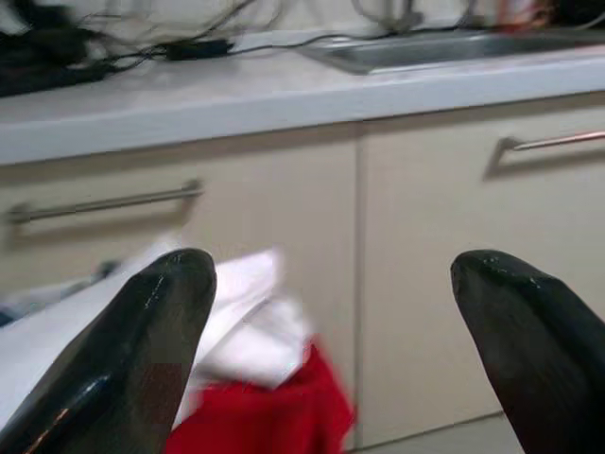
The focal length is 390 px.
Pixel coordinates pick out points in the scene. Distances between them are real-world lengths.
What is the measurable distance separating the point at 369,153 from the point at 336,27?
52.4 centimetres

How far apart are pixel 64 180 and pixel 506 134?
51.8 cm

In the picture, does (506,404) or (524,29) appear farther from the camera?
(524,29)

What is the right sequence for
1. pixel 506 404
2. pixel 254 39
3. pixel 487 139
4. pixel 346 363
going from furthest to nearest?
pixel 254 39, pixel 346 363, pixel 487 139, pixel 506 404

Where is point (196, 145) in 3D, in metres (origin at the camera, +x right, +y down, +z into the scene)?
(-0.118, -0.090, 0.413)

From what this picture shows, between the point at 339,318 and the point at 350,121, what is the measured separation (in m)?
0.30

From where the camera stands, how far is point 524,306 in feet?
0.23

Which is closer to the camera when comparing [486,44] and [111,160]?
[111,160]

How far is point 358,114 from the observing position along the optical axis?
42.5 centimetres

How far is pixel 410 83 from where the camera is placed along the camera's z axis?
1.374 feet

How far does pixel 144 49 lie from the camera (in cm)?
73.9

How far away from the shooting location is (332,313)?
582 millimetres

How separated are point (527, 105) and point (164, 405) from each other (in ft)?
1.73

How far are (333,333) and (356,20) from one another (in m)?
0.68

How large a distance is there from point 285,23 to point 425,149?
0.53 metres

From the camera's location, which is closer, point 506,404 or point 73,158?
point 506,404

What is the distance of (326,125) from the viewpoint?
0.43m

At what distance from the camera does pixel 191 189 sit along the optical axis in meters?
0.43

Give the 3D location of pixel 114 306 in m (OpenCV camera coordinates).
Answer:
(-0.034, 0.014, 0.068)

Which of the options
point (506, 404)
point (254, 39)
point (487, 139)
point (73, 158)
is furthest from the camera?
point (254, 39)

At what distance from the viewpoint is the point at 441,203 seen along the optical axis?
517 millimetres

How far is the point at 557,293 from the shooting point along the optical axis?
0.226 ft

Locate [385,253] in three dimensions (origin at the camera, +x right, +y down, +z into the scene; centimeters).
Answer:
(11.2, 3.4, 54.2)
